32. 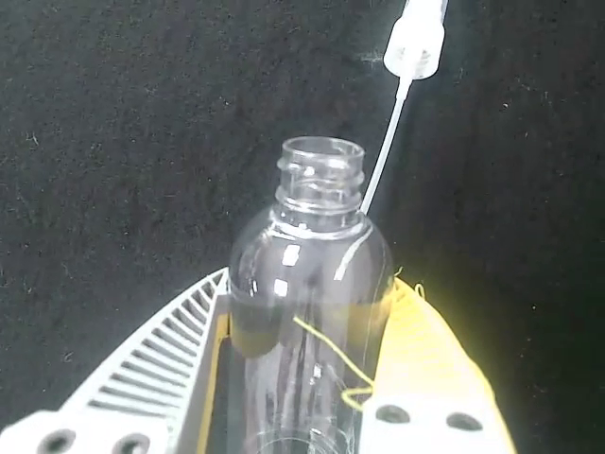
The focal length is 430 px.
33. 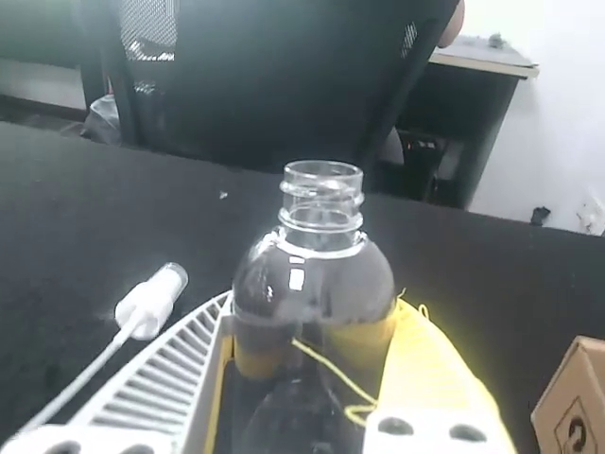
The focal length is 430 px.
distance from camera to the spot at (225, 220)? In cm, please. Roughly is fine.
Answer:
Estimated at 33 centimeters.
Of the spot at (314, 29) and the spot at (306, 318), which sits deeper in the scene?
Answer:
It's the spot at (314, 29).
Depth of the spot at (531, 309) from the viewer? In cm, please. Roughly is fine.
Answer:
About 28 centimeters.
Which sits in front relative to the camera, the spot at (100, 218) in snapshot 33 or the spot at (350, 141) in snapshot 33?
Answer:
Pretty sure it's the spot at (100, 218) in snapshot 33.
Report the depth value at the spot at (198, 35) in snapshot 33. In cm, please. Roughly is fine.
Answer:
Its depth is about 54 centimeters.
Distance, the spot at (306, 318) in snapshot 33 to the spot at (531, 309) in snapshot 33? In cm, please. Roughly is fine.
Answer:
approx 24 centimeters
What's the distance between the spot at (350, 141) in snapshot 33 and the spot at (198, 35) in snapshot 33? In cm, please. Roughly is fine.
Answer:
Looks like 25 centimeters.
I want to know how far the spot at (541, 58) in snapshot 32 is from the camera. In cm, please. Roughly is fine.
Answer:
Around 18 centimeters.
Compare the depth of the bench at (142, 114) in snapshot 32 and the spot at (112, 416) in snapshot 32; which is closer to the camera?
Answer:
The spot at (112, 416) in snapshot 32 is closest.
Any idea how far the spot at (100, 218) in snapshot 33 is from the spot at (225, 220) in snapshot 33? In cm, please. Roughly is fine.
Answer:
Just about 9 centimeters.
